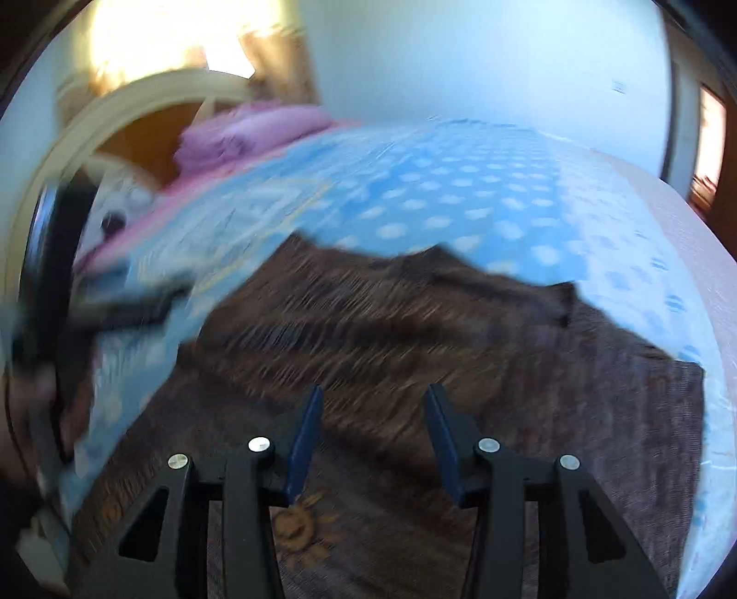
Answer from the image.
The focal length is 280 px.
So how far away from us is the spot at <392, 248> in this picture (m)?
0.290m
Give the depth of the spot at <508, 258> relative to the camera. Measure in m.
0.249m
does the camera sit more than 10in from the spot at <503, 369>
nope
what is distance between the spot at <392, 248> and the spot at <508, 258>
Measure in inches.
4.7in
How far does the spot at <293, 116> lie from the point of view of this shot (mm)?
881mm
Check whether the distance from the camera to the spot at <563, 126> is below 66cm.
nope
